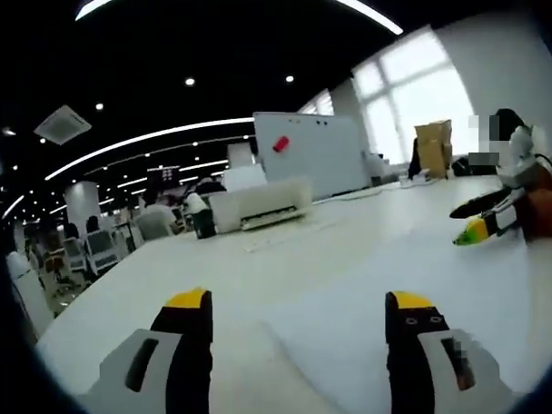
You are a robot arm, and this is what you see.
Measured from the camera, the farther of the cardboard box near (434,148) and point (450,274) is the cardboard box near (434,148).
